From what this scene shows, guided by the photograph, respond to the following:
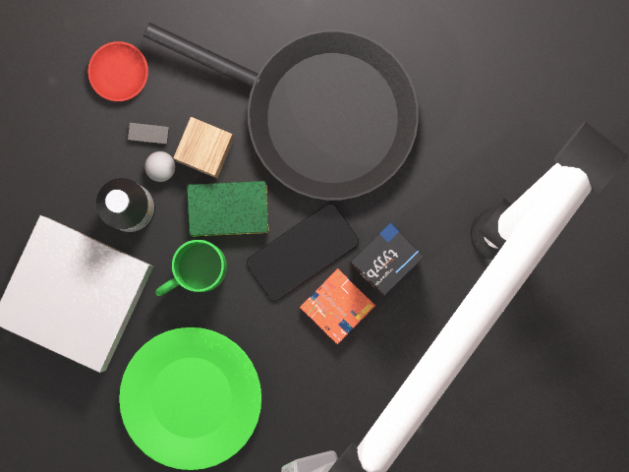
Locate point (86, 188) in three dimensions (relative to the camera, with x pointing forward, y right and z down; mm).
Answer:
(2413, -324, -68)

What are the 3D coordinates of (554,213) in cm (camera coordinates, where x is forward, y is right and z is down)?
(189.4, 26.9, -2.5)

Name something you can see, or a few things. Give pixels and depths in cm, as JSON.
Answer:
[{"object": "ball", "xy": [159, 166], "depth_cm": 237.2}, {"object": "cube", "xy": [203, 147], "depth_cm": 235.3}]

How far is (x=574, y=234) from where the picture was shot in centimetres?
241.1

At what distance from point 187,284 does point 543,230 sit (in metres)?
0.67

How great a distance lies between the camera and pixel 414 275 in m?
2.41

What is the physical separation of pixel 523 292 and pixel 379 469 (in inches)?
21.59

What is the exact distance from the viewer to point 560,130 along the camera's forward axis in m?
2.42

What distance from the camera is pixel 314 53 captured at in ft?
7.92

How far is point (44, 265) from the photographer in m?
2.34

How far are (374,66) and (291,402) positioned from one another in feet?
1.62

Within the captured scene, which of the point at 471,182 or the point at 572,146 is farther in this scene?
the point at 471,182

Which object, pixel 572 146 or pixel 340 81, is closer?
pixel 572 146

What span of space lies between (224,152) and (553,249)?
0.49 metres

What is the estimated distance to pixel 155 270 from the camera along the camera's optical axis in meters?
2.41

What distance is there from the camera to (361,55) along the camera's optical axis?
2409 millimetres

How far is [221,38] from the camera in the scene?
2.42m
